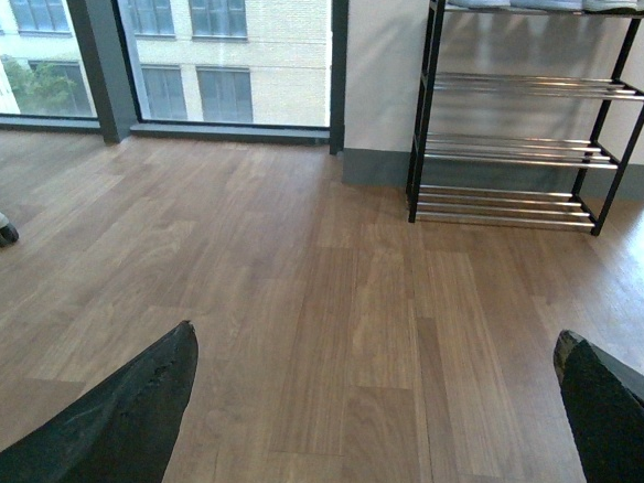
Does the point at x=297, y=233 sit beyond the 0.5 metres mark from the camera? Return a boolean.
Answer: True
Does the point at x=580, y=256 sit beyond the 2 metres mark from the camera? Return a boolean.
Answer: False
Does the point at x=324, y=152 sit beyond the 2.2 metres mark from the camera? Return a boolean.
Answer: False
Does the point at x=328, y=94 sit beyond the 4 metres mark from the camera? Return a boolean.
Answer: False
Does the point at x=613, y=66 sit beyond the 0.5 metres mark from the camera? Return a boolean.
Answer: True
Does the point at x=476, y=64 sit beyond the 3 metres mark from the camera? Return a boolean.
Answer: False
